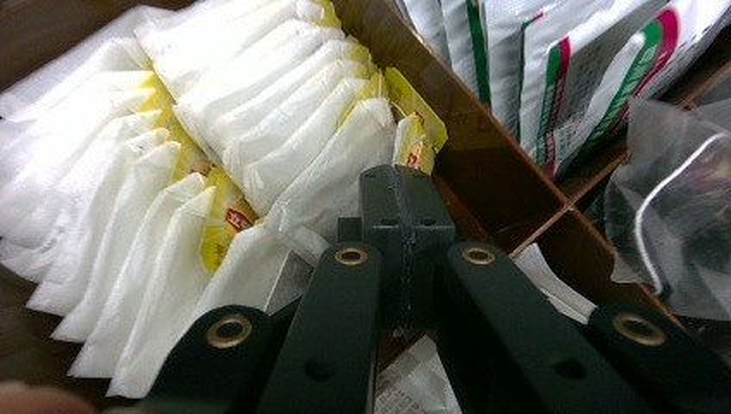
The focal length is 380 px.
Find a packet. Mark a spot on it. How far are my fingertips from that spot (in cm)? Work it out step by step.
Where the fingertips would meet: pixel (398, 213), depth ~ 11.2 cm
Packet: pixel (100, 354), depth ~ 9.3 cm
Forward = object depth - fingertip depth = 9.3 - 11.2 = -1.9 cm
Right of the fingertips ~ -7.6 cm
Down from the fingertips ~ 3.5 cm
Total distance = sqrt(forward**2 + right**2 + down**2) = sqrt((-1.9)**2 + (-7.6)**2 + 3.5**2) = 8.6 cm
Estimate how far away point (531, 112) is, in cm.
11.5
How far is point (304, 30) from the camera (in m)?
0.118
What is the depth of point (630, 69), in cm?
9.2
